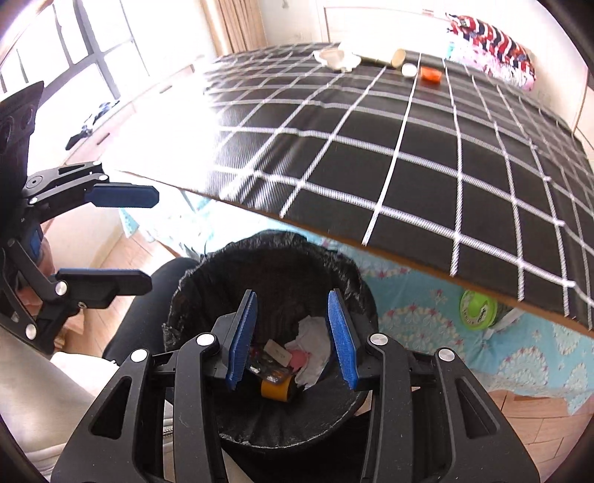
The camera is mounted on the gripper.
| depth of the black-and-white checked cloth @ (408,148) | 0.120 m |
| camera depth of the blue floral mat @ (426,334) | 0.268 m |
